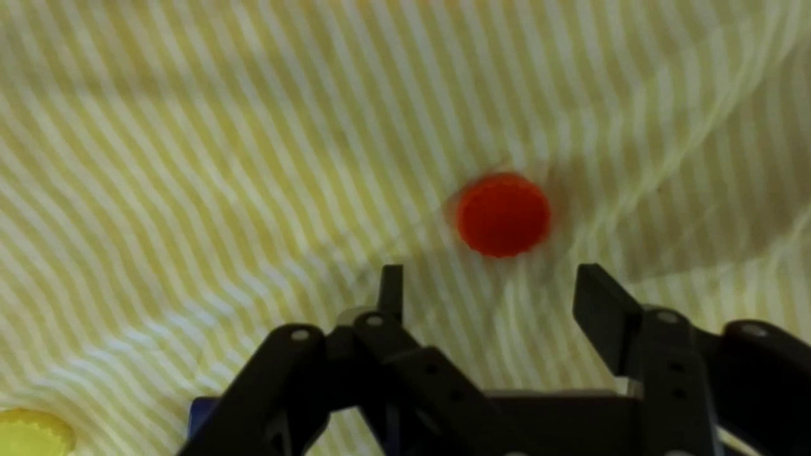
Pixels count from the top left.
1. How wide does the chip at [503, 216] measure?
Approximately 0.033 meters
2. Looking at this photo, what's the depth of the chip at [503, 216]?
Approximately 0.158 meters
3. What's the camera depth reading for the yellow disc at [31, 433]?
Approximately 0.184 meters
